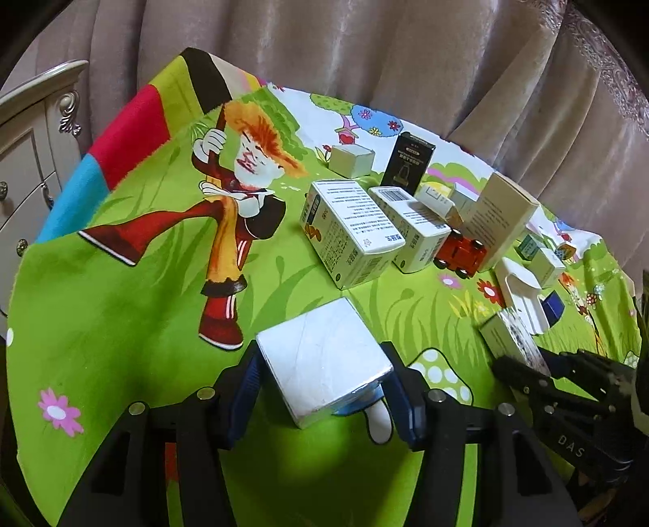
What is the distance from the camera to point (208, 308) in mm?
136

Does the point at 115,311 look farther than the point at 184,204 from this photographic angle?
No

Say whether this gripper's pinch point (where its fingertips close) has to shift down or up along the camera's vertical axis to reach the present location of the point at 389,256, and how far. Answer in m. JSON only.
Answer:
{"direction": "up", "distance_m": 0.050}

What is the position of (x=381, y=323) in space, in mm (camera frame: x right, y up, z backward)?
(39, -28, -157)

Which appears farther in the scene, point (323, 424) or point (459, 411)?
point (323, 424)

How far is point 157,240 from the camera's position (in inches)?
4.38

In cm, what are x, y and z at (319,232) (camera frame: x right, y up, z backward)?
(-0.1, 3.3, -17.1)

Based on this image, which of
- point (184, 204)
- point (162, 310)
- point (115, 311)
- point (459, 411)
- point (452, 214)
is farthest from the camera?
point (452, 214)

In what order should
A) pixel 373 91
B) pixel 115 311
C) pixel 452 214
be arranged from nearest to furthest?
1. pixel 115 311
2. pixel 452 214
3. pixel 373 91

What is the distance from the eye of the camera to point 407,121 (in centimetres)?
38.9

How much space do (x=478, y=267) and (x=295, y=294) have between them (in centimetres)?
19.3

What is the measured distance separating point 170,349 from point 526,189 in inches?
27.79

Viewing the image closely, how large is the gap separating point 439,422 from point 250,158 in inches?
9.73

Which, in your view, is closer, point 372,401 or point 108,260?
point 108,260

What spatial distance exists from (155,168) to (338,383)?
177mm

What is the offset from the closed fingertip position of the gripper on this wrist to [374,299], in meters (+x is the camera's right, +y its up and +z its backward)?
(0.037, 0.021, -0.039)

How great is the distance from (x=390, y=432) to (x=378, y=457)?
15 mm

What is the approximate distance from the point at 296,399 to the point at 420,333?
0.108 m

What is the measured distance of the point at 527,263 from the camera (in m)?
0.283

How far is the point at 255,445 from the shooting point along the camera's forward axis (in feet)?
0.304

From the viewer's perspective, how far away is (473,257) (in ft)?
0.654

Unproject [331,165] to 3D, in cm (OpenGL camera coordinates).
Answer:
(1.3, 14.8, -30.0)

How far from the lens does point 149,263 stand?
0.106 m

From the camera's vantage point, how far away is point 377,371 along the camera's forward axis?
89mm

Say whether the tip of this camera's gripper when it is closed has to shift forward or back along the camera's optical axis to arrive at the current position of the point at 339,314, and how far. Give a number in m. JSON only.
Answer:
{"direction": "back", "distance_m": 0.027}

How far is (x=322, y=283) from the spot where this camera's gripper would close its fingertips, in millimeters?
50

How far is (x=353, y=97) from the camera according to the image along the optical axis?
38.9 cm
